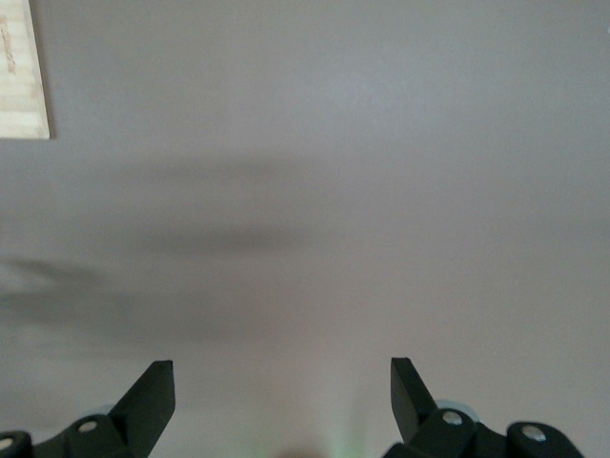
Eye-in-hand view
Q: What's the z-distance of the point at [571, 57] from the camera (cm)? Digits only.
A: 49.5
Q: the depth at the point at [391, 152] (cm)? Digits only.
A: 53.2
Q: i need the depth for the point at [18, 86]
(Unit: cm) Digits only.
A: 50.0
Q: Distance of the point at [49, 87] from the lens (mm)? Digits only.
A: 510
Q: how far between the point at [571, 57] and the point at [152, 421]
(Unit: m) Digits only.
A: 0.628
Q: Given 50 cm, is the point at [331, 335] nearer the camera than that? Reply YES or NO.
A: NO
